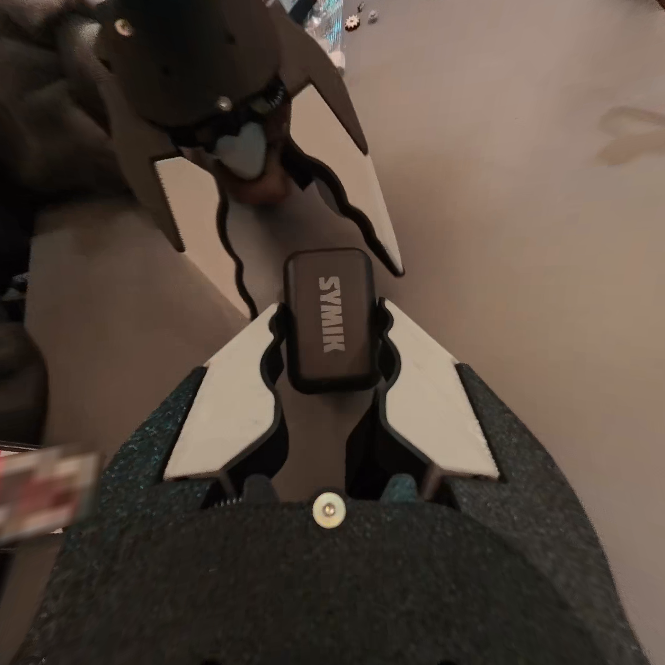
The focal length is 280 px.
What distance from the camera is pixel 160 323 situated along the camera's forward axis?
23.7 centimetres

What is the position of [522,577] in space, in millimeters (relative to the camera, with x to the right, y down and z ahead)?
(30, 38, 43)

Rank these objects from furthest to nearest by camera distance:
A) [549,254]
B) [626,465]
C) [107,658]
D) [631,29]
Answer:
1. [631,29]
2. [549,254]
3. [626,465]
4. [107,658]

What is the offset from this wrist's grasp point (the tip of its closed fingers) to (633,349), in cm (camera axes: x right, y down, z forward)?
(17.1, 2.5, 0.5)

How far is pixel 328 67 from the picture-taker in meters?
0.13

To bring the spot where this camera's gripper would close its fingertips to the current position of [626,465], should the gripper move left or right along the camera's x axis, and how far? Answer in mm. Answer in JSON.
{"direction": "right", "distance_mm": 156}

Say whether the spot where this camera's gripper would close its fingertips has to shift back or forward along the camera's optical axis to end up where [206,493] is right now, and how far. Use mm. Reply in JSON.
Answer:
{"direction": "back", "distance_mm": 94}

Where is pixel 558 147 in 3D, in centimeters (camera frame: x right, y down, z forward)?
(15.6, -12.8, 19.3)

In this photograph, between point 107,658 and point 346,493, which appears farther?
point 346,493

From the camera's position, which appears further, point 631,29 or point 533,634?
point 631,29

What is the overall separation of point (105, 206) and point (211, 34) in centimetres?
24.6

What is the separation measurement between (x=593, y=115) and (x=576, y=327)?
0.500ft

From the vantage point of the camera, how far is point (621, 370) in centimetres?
15.7

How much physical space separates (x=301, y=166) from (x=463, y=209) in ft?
0.40

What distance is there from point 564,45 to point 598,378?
247 mm

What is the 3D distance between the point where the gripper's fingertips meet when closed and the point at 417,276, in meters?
0.08

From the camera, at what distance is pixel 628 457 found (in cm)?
14.8

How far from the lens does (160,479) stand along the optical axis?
6.1 cm

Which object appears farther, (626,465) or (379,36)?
(379,36)

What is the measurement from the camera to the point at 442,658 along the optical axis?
0.120ft

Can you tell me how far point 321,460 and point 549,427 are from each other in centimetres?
13.6

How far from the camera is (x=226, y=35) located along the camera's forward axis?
120 millimetres

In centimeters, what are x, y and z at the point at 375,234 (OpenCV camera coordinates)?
(2.3, -5.2, 14.9)

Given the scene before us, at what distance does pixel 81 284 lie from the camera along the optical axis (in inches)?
10.54

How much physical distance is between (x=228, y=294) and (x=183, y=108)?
8.2cm

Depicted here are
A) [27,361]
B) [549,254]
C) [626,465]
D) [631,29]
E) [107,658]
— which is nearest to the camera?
[107,658]

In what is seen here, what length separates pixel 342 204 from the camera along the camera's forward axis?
147mm
